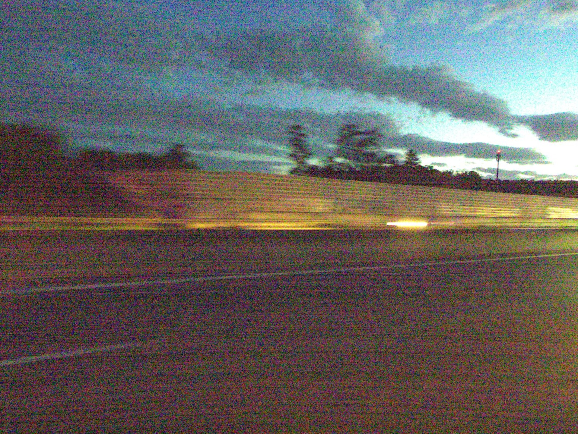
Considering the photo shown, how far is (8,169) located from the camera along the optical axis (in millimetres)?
26915

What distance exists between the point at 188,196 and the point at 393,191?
20.4 metres

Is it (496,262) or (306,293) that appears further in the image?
(496,262)

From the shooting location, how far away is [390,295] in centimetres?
668

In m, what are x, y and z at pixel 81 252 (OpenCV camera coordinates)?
(-4.47, 0.73, 8.32)

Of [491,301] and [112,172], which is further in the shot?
[112,172]

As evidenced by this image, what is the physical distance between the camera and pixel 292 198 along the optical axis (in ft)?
105

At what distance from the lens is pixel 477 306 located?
5939 millimetres

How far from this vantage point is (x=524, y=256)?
44.9ft

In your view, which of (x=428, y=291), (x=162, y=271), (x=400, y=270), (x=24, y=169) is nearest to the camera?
(x=428, y=291)

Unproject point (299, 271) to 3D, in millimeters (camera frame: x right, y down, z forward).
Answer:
(290, 1317, 9168)

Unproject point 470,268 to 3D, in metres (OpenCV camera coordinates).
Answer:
(5.29, 1.45, 10.32)

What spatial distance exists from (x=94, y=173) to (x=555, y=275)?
31.8 metres

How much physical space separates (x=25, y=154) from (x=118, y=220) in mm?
9643

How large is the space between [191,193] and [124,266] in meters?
20.2

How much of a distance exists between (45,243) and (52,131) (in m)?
33.9

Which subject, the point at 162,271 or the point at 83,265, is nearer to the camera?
the point at 83,265

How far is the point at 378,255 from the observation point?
11.8 m

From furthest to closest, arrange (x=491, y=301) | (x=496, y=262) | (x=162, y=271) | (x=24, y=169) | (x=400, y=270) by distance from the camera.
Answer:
(x=24, y=169) → (x=496, y=262) → (x=400, y=270) → (x=162, y=271) → (x=491, y=301)

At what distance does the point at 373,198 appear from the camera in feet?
118

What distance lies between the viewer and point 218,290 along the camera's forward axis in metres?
7.02

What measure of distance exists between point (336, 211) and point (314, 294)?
27.7 metres

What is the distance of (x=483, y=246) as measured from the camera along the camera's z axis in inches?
561
